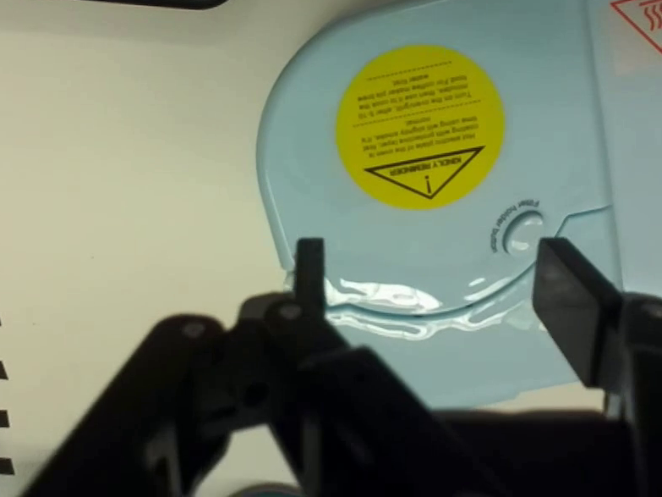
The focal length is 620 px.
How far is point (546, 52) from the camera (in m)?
0.23
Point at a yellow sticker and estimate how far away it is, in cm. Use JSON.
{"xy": [420, 128], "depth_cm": 23.9}
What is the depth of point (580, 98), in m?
0.23
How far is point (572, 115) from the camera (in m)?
0.24
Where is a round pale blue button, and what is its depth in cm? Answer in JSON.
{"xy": [522, 233], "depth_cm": 24.9}
